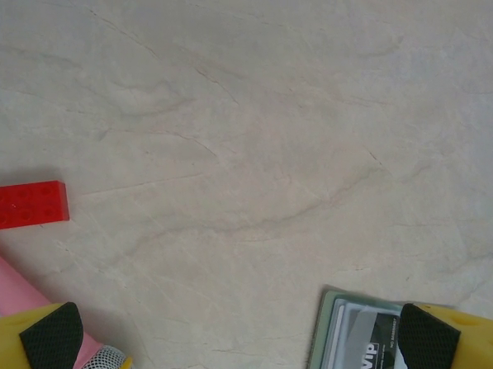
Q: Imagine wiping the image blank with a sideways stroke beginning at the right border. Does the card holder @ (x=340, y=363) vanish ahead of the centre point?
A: yes
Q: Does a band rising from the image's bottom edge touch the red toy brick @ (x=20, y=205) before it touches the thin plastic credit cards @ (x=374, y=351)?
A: no
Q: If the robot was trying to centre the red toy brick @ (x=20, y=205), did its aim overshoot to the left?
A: no
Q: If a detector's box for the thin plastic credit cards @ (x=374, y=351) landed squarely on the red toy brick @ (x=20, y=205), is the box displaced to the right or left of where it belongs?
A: left
